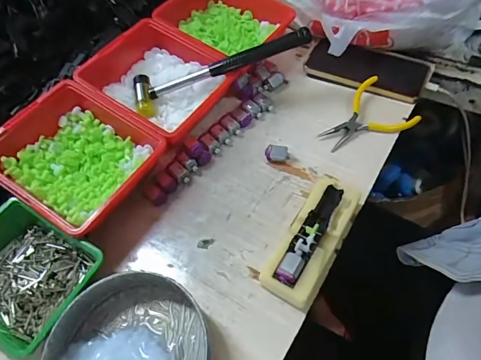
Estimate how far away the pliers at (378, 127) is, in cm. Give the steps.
Edge pixels: (376, 75), (319, 137)
Real size across the view ≈ 10.7 cm
Size in the image = √((376 − 319)² + (137 − 75)²) = 84 px
Focal length ≈ 360 px
Distance = focal length × real size / size in the image = 360 × 10.7 / 84 = 45.9 cm
